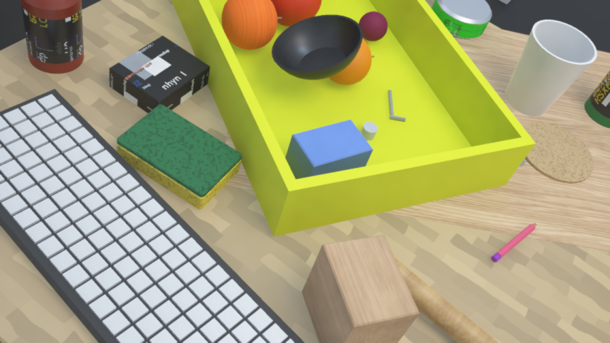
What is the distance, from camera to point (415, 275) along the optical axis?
62.6 cm

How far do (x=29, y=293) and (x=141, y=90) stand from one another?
247 millimetres

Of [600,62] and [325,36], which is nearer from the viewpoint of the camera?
[325,36]

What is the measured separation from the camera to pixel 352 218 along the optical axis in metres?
0.68

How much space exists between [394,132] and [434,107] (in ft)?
0.27

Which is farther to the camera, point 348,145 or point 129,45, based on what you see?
point 129,45

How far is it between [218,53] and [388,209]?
252 mm

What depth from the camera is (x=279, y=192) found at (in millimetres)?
613

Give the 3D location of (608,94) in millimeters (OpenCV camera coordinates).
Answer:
(404, -103, 859)

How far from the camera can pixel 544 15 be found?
271.0 centimetres

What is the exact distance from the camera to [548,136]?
2.753 ft

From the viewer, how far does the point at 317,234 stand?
662 millimetres

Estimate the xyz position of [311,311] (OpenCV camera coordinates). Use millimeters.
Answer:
(6, 129, 593)

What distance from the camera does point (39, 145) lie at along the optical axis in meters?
0.64

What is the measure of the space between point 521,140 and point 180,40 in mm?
426

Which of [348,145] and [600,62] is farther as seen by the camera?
[600,62]

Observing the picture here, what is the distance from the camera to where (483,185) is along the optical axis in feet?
2.44
